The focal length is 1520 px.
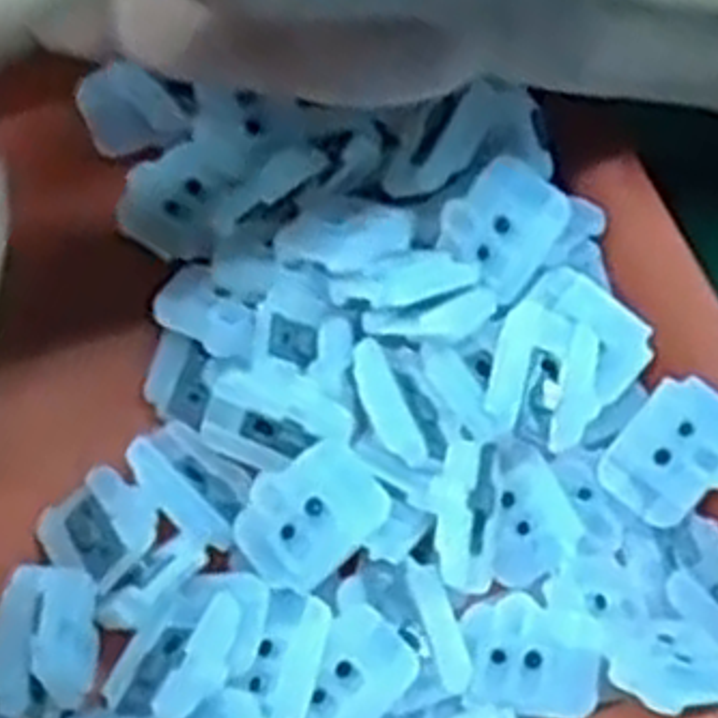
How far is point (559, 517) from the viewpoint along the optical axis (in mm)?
230

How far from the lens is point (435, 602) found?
221 millimetres

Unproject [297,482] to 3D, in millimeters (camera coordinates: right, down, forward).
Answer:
(-9, 18, 218)

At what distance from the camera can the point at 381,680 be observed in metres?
0.21

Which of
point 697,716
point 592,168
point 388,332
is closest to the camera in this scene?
point 697,716

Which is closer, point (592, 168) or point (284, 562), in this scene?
point (284, 562)

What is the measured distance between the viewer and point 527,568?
229 millimetres

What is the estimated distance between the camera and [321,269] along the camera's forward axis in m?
0.24

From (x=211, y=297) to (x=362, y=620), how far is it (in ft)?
0.19

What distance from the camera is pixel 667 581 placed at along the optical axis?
9.05 inches

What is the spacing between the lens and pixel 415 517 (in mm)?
221

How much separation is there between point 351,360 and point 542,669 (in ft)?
0.18

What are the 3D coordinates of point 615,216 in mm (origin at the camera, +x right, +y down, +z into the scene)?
(42, -23, 251)

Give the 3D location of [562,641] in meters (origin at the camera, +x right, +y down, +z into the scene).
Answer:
(0.029, 0.041, 0.216)

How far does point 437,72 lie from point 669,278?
5.8 cm

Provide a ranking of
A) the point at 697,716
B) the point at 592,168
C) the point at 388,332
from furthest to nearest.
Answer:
the point at 592,168, the point at 388,332, the point at 697,716

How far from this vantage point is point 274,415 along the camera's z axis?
22.5cm

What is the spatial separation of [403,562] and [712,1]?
8.8 centimetres

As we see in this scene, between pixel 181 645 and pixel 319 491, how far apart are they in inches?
1.16

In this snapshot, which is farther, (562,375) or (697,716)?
(562,375)

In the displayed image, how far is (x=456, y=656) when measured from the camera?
0.22 meters

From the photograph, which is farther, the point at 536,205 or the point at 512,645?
the point at 536,205

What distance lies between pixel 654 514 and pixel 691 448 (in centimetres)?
1.2
